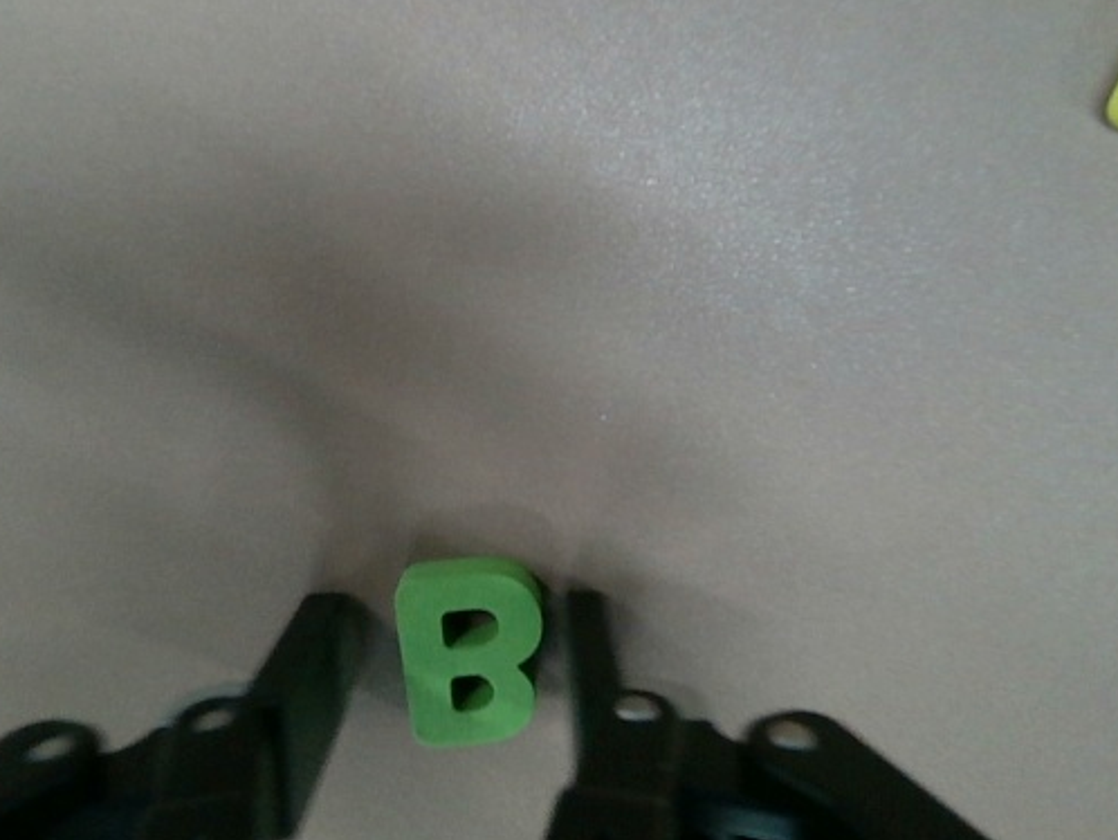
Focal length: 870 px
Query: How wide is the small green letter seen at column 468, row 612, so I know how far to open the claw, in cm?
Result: 2.3
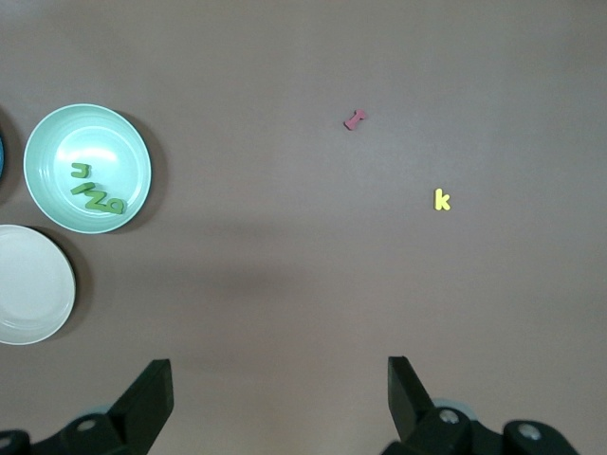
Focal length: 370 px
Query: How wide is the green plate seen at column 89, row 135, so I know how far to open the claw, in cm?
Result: 19.7
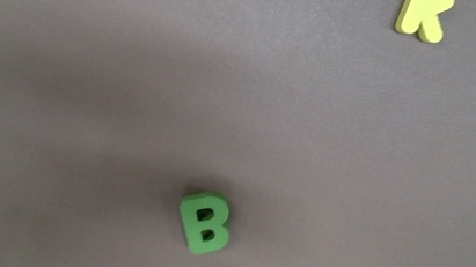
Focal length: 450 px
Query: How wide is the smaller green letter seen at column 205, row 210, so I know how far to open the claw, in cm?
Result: 2.2
